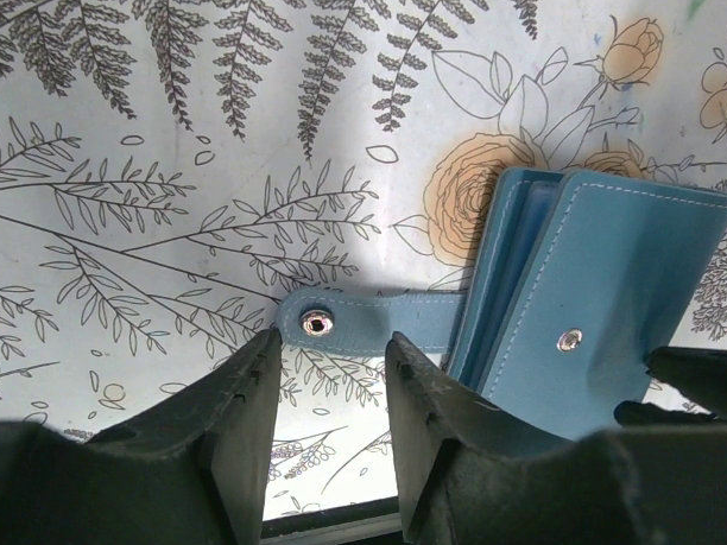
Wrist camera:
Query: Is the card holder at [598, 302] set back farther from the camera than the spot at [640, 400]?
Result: No
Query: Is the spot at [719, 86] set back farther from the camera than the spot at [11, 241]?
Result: Yes
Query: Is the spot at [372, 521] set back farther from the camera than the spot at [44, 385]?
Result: Yes
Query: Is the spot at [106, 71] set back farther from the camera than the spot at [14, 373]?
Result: No
